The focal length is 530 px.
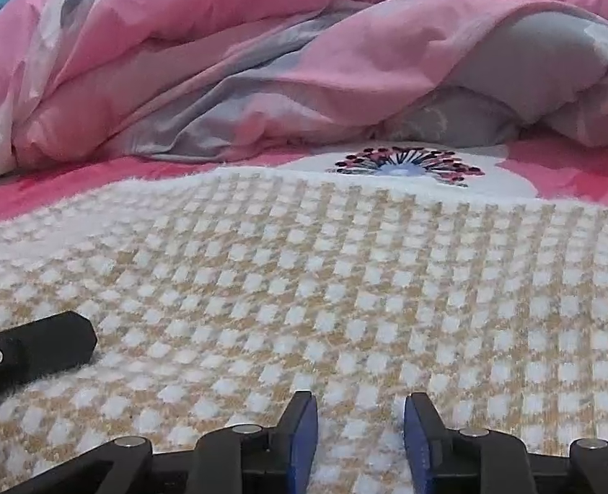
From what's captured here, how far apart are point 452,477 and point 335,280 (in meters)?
0.096

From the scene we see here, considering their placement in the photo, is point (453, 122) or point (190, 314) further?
point (453, 122)

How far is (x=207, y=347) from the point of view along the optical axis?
155mm

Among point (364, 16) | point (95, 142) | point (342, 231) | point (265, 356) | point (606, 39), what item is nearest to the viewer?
point (265, 356)

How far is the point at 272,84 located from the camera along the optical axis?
0.520 m

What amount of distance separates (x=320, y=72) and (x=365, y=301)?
39.0 cm

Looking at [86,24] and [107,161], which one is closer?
[86,24]

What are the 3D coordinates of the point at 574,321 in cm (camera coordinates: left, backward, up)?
(-9.3, -16.9, -2.5)

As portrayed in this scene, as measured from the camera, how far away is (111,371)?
5.80 inches

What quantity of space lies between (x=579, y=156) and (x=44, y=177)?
1.891 feet

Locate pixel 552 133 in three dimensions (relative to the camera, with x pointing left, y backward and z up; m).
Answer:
(-0.249, -0.500, 0.119)

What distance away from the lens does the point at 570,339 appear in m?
0.163

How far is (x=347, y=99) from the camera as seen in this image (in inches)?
19.81

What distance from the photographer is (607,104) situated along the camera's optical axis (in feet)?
1.339

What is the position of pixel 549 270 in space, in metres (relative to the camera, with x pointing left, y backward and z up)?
(-0.094, -0.191, -0.008)

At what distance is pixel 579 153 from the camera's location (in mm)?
459

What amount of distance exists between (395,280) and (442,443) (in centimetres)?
8.5

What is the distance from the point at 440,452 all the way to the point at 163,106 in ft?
1.795

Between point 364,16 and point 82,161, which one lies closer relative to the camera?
point 364,16

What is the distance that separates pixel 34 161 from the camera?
1.913 ft

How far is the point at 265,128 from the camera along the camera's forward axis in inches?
20.87

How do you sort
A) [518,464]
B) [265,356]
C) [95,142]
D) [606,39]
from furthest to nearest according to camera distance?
1. [95,142]
2. [606,39]
3. [265,356]
4. [518,464]

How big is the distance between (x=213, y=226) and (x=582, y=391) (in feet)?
0.480
